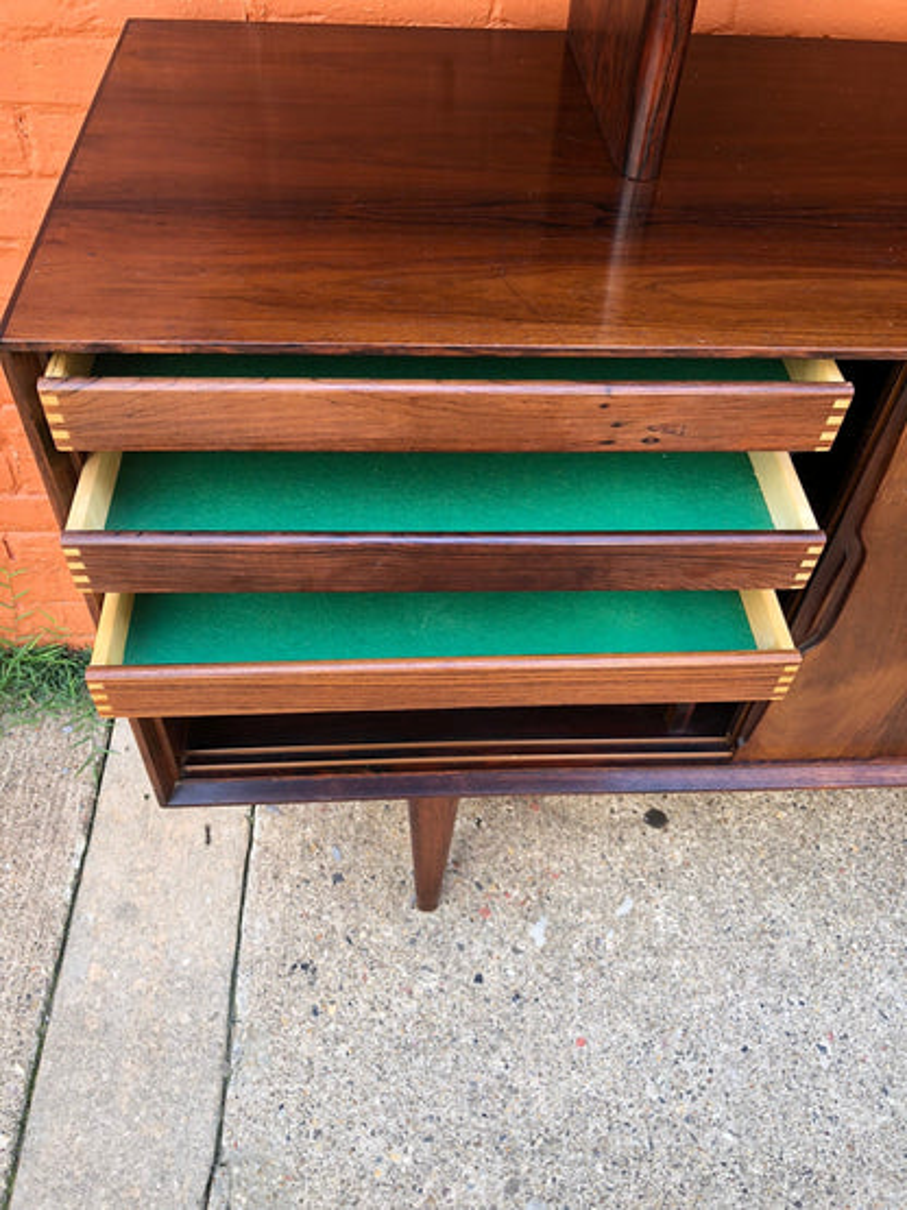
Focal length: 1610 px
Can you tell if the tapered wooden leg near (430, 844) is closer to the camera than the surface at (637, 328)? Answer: no
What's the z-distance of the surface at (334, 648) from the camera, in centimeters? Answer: 134.9 centimeters
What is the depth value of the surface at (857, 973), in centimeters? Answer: 166.0 centimeters
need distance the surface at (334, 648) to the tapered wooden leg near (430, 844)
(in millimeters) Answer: 326 millimeters
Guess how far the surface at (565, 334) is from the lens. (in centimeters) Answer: 117.1 centimeters
